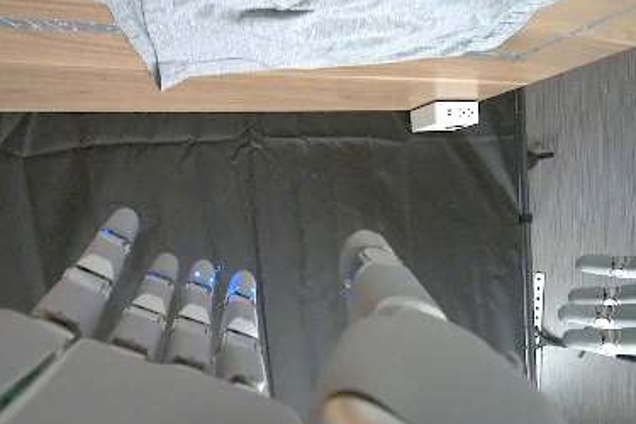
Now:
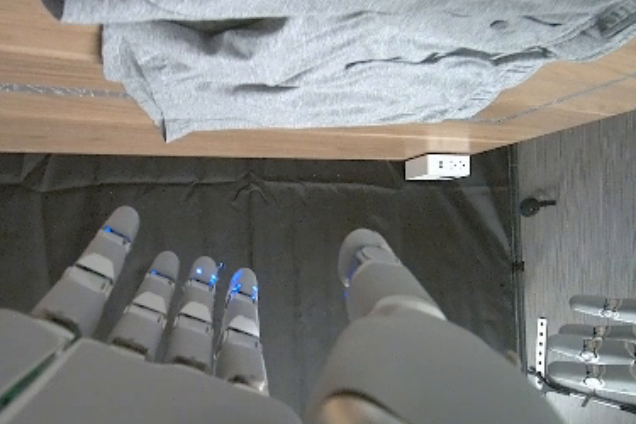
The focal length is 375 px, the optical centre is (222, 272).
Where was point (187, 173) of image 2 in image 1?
[182, 131]
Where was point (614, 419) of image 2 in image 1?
[610, 368]
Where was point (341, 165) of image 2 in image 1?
[345, 117]
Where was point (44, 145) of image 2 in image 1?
[23, 101]
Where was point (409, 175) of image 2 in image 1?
[415, 126]
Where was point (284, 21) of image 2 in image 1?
out of view
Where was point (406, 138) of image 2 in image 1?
[415, 81]
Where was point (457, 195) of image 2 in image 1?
[464, 146]
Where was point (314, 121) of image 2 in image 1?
[326, 58]
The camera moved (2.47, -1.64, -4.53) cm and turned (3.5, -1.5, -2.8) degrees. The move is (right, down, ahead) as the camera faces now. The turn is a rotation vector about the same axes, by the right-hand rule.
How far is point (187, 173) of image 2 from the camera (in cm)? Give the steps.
Same point in image 1: (182, 131)
Lens distortion: small, but non-square pixels can throw off triangulation
Depth ≈ 75.3 cm
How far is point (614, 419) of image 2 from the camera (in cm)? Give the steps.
Same point in image 1: (610, 368)
Lens distortion: small, but non-square pixels can throw off triangulation
Depth ≈ 148.4 cm
